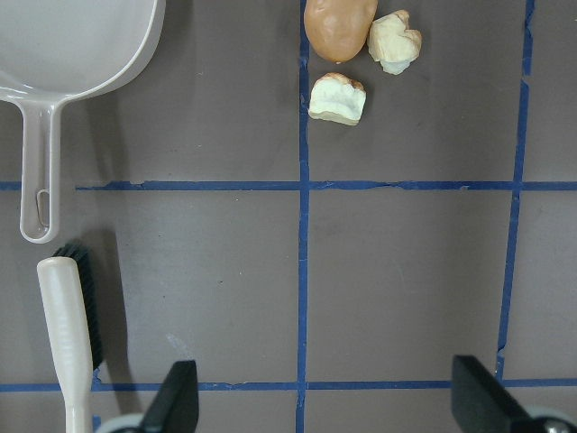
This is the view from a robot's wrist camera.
If only the gripper can be moved, which way, left or right, should it go in the camera image to line up with the dustpan?
left
If this photo were flipped horizontally, which side would the handle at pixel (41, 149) be on, right or left?
right
